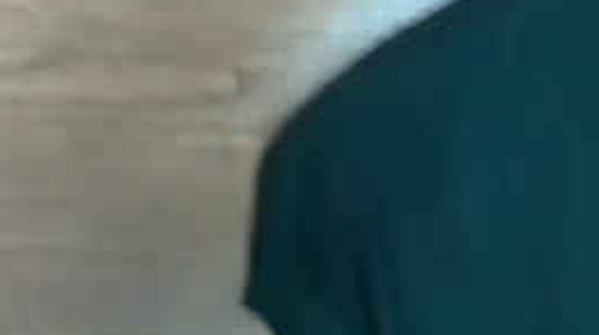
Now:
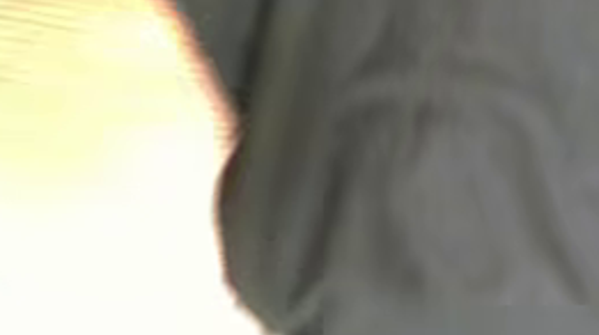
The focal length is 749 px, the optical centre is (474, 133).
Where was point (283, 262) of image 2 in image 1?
out of view
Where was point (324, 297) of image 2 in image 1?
out of view
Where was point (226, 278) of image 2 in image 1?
out of view
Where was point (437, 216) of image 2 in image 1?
out of view
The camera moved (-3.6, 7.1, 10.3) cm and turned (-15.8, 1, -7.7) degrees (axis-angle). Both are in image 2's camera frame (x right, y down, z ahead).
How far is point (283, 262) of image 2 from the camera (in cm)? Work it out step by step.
Match in image 1: out of view, so can't triangulate
Estimated depth ≈ 29.4 cm
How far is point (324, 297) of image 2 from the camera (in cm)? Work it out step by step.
Match in image 1: out of view, so can't triangulate
Estimated depth ≈ 30.2 cm
